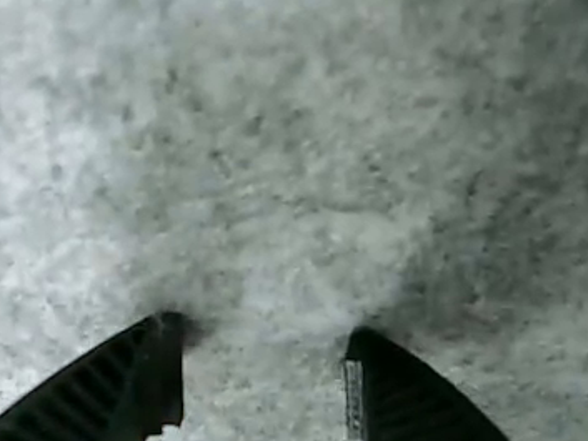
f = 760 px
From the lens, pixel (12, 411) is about 10 centimeters away.
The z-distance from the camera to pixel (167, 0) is 9 centimeters.
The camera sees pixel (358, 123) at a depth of 10 centimeters.
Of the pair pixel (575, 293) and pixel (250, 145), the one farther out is pixel (575, 293).
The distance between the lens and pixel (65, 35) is 9 centimeters.
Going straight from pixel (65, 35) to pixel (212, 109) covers 2 centimeters.
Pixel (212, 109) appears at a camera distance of 9 centimeters.
